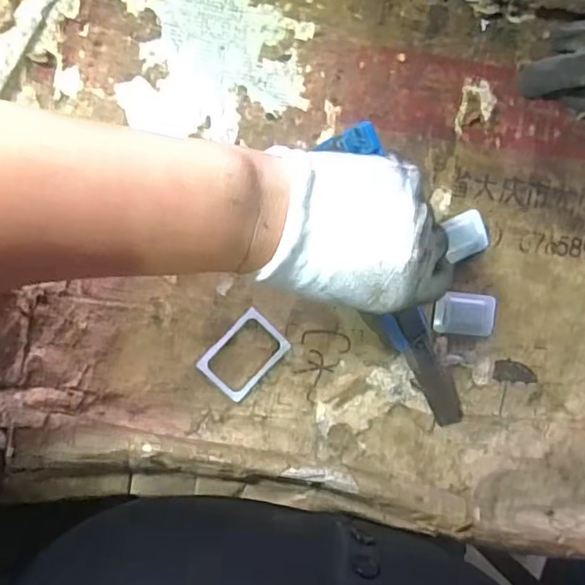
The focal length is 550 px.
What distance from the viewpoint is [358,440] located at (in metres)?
0.344

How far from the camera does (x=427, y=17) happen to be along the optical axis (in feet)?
1.102

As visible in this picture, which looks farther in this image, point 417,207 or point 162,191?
point 417,207

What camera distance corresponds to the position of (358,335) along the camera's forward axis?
0.341 meters

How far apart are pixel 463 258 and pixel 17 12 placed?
28.7cm

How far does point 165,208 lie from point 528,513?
29.9cm

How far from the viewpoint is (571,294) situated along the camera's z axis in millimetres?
355

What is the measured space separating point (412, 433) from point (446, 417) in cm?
2.4

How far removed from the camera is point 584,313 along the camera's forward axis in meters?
0.357

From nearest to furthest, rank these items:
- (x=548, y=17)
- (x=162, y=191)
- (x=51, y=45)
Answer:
(x=162, y=191) → (x=51, y=45) → (x=548, y=17)

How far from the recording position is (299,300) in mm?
332

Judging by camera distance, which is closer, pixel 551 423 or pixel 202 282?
pixel 202 282

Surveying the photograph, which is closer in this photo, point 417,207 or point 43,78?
point 417,207

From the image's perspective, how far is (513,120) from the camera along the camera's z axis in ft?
1.125

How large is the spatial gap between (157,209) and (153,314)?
126mm

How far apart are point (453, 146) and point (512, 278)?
0.092 meters

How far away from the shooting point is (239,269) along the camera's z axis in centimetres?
24.4

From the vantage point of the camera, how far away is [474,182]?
1.117ft

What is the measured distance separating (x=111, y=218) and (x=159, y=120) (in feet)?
0.454

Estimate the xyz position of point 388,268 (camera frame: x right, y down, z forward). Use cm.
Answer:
(4.3, -1.1, 24.9)

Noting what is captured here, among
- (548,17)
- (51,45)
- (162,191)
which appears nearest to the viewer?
(162,191)

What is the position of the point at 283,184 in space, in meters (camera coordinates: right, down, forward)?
(-0.004, -0.046, 0.235)

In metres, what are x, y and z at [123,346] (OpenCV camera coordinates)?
(-0.097, 0.031, 0.317)
